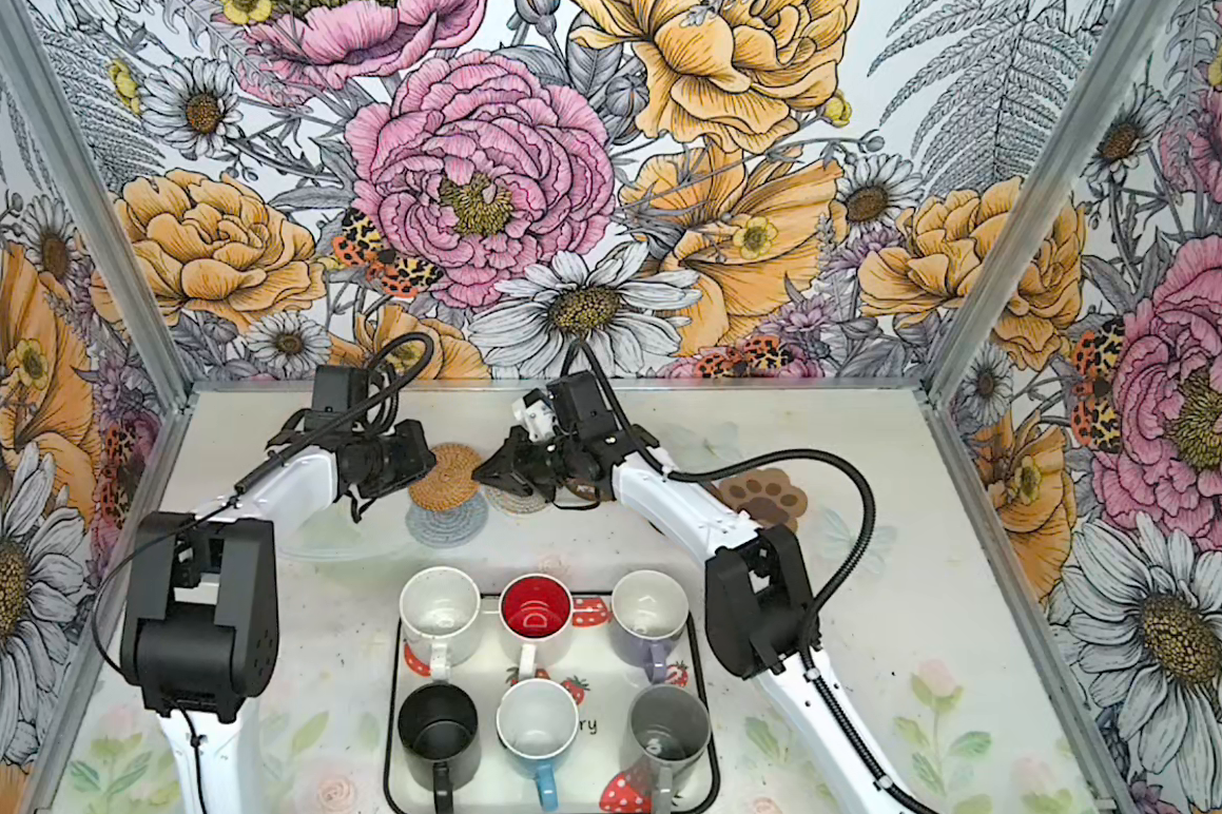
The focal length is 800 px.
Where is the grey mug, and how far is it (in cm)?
(671, 727), 85.1 cm
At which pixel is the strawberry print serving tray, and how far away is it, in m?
(585, 734), 0.892 m
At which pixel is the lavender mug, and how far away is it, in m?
(648, 613), 0.969 m
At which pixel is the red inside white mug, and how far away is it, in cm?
(536, 609), 96.5 cm
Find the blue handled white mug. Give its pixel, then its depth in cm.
(537, 720), 85.9 cm
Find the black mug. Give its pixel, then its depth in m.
(438, 730), 0.875 m
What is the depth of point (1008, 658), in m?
0.97
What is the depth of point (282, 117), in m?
0.96
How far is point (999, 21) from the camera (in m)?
0.89
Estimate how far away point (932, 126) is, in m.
0.98
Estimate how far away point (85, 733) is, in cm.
89.4
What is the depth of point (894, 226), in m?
1.08
